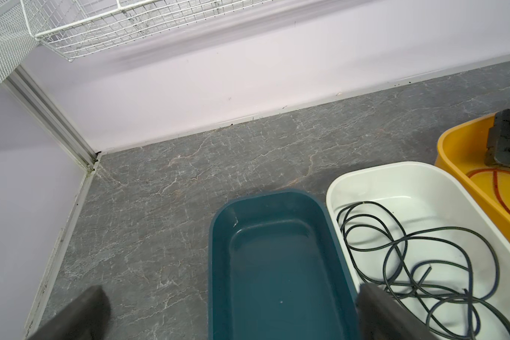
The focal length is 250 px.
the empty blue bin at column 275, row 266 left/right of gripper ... Right
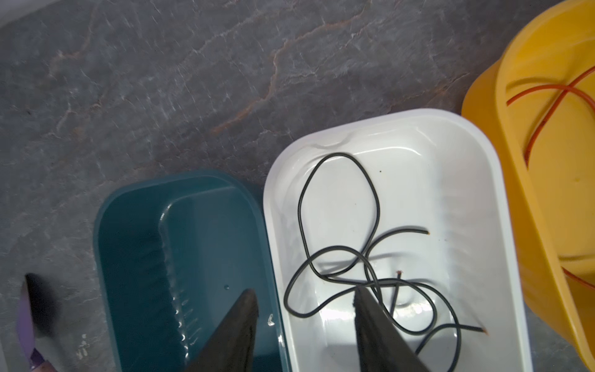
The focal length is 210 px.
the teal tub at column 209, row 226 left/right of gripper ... Left
